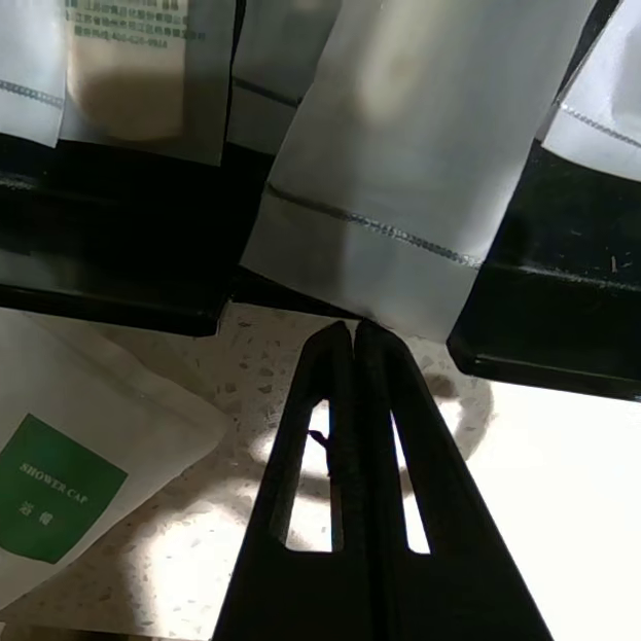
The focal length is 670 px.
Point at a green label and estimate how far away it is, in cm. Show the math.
Position in the image: (47, 490)
Edges: (8, 550), (76, 443)
Span in pixels = √((76 − 8)² + (550 − 443)²) = 127 px
Actual span ≈ 2.8 cm
Distance from the camera = focal length × actual span ÷ span in pixels = 670 × 2.8 ÷ 127 = 14.8 cm
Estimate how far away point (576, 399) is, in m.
0.18
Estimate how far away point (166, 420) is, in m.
0.17
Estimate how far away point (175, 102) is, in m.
0.12
